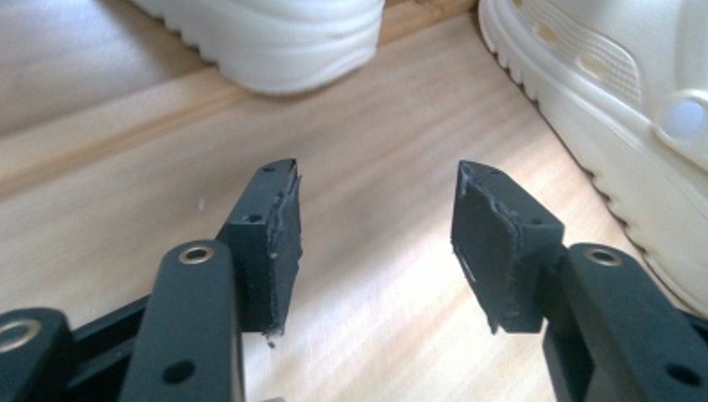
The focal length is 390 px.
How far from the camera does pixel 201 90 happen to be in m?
0.19

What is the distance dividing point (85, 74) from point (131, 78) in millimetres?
21

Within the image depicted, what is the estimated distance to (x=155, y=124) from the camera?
0.588ft

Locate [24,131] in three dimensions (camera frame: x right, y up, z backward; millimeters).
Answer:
(-139, 29, -162)

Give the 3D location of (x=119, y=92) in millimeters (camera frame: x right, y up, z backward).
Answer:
(-114, 53, -187)

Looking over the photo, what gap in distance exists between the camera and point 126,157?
172mm

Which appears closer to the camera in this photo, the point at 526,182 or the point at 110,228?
the point at 110,228

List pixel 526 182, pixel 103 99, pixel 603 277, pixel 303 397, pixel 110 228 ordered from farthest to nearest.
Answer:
1. pixel 526 182
2. pixel 103 99
3. pixel 110 228
4. pixel 303 397
5. pixel 603 277

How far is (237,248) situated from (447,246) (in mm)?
117

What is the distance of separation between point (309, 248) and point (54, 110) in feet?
0.43

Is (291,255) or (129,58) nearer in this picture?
(291,255)

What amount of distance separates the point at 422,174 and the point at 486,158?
0.134 ft

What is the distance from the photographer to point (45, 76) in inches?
7.23

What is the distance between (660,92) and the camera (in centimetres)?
17.4

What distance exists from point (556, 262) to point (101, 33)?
24.0 cm

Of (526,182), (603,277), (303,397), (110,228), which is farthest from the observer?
(526,182)

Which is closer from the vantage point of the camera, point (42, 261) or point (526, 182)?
point (42, 261)

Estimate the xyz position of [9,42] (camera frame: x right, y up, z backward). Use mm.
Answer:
(-171, 79, -191)

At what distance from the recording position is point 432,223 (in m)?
0.18

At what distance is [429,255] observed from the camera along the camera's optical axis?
6.74 inches

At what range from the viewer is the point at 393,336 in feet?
0.49

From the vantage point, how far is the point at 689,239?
173 mm

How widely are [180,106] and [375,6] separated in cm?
10.3
